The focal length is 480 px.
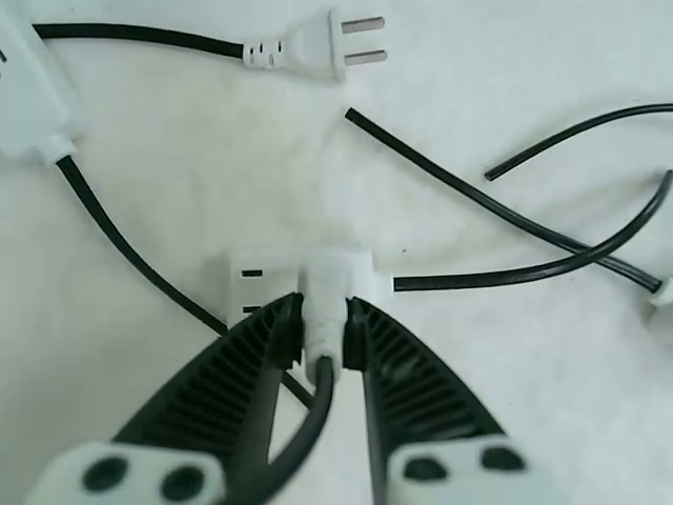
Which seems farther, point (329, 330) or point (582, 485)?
point (582, 485)

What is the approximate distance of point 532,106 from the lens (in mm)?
191

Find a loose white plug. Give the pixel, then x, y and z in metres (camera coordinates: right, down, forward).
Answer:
(315,45), at (-0.006, -0.079, 0.189)

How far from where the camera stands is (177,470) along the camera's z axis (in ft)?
0.237

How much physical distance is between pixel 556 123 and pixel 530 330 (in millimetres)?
82

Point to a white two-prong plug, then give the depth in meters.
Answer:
(326, 300), 0.132 meters

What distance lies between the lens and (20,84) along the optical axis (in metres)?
0.171

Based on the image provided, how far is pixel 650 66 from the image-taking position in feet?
0.639

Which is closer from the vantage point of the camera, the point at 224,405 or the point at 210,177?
the point at 224,405

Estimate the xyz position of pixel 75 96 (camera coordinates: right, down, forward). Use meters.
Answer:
(-0.098, -0.058, 0.184)

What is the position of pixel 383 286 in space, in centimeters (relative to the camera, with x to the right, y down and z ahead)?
(2.0, 1.5, 17.9)

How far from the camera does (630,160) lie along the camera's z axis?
0.190 meters

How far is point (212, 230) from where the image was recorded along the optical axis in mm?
181

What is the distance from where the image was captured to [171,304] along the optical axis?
0.588ft

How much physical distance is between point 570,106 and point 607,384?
109mm

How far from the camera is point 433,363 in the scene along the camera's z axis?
0.341 ft

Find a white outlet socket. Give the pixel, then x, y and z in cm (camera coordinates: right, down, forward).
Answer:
(253, 288), at (-2.9, 1.6, 18.0)

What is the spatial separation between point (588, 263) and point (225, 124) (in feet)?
0.479

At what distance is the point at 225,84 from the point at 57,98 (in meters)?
0.060
